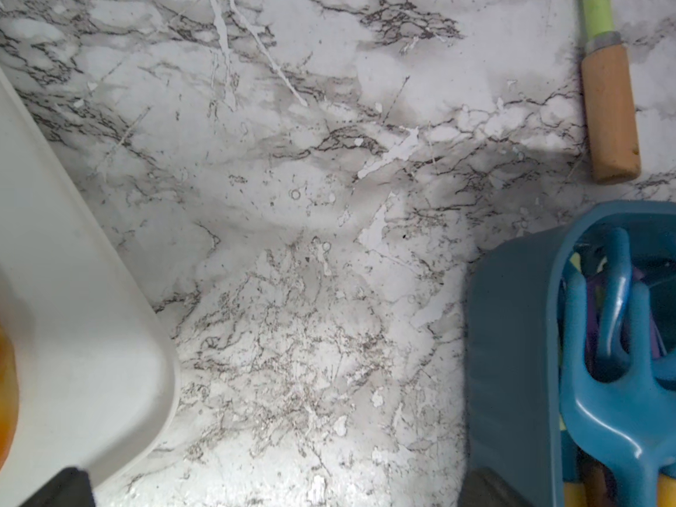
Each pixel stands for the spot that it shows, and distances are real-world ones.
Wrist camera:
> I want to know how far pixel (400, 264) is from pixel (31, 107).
around 19.6 cm
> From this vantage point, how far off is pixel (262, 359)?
around 19.1 cm
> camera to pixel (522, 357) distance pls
around 19.3 cm
